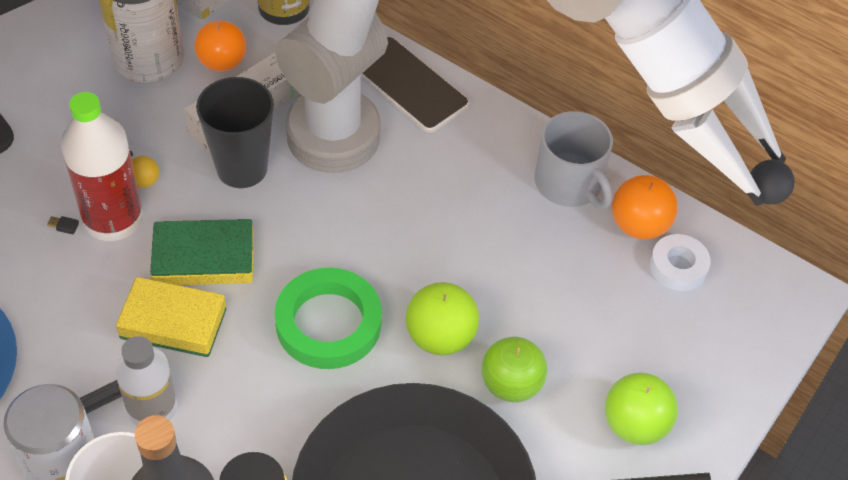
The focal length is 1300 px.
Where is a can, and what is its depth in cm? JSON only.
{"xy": [46, 430], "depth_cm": 120.8}
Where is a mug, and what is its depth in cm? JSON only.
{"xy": [577, 147], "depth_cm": 155.9}
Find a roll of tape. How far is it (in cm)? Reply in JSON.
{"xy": [673, 273], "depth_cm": 145.4}
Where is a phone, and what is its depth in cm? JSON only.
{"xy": [414, 88], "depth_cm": 161.4}
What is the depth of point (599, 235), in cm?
150.5
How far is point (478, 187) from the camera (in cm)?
153.8
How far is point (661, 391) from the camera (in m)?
1.311
